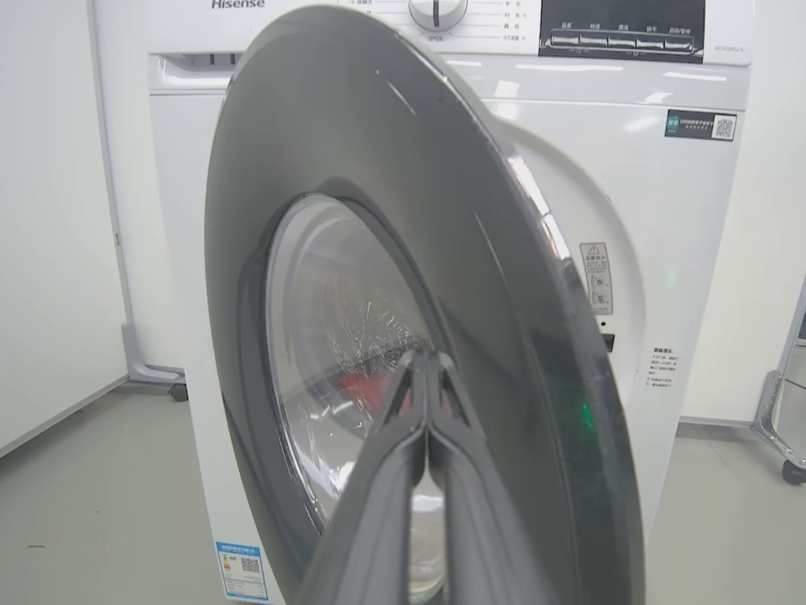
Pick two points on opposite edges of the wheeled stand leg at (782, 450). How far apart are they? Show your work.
Actual size: about 23.8 cm
Edge pixels: (763, 390), (793, 484)
Size in pixels = sqrt((793 - 763)^2 + (484 - 390)^2) = 99 px
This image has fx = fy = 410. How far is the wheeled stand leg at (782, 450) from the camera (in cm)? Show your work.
Distance from the camera = focal length * actual size / size in pixels = 410 * 23.8 / 99 = 98.6 cm
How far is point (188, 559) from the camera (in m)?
0.70
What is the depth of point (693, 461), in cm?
105.5
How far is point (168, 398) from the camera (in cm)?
123.6
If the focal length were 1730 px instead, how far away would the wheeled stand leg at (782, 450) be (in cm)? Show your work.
Distance from the camera = focal length * actual size / size in pixels = 1730 * 23.8 / 99 = 415.9 cm
